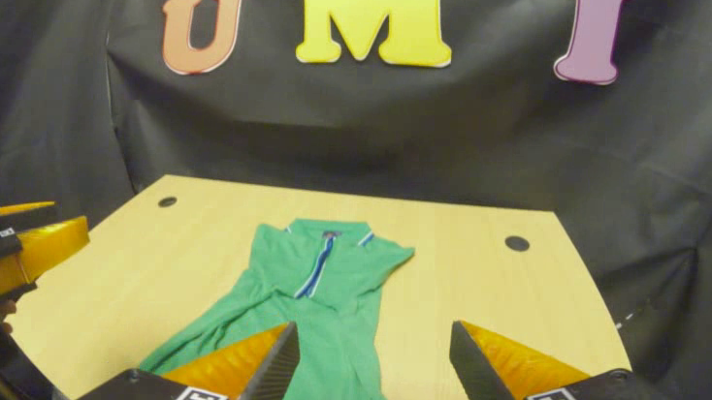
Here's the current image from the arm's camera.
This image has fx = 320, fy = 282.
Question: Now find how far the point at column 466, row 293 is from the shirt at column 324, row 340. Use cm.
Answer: I get 25cm.

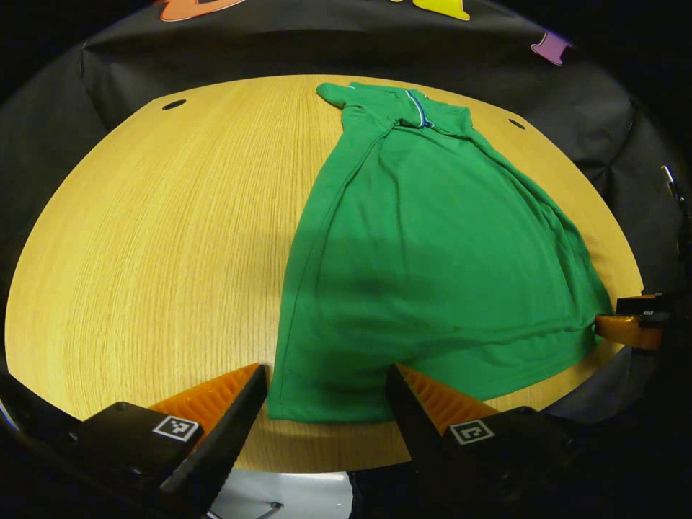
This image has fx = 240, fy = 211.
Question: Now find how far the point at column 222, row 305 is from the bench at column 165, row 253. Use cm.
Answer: I get 7cm.

